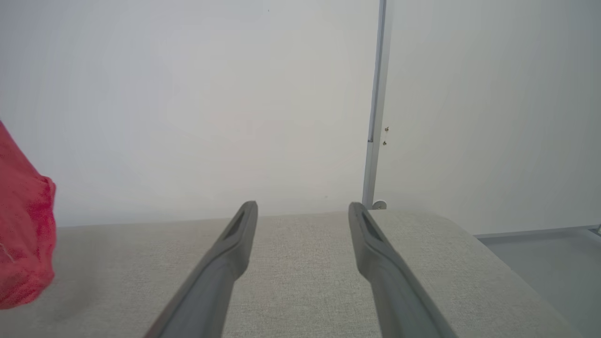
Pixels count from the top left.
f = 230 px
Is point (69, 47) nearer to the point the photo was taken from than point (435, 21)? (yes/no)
yes
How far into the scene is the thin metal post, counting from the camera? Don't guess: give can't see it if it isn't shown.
The depth is 59.7 centimetres.
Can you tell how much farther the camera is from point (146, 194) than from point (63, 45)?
I'd say 13.3 centimetres.
